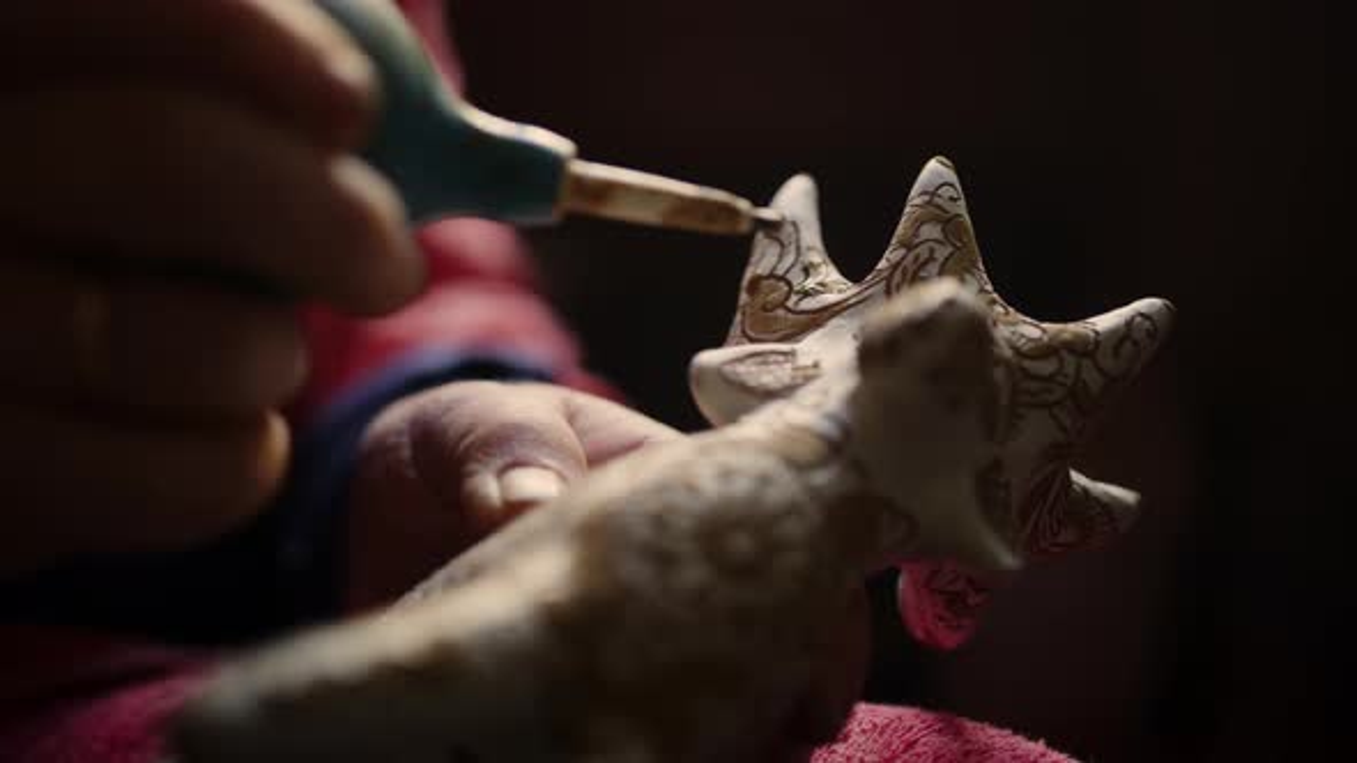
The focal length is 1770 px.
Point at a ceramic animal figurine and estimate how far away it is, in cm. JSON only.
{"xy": [1031, 384], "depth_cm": 26.2}
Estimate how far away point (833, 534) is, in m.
0.232
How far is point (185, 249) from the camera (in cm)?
21.1
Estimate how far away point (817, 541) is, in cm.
22.9
